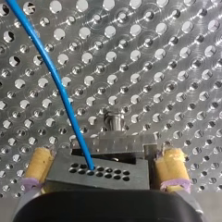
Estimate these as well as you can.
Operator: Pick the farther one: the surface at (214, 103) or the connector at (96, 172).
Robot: the surface at (214, 103)
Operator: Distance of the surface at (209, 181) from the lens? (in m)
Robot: 0.308 metres
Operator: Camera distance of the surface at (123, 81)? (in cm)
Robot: 25.1 centimetres
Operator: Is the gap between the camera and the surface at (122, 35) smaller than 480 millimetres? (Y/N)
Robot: Y
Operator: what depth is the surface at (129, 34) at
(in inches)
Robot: 9.1 inches
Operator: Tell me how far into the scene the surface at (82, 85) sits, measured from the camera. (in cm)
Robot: 25.2 centimetres
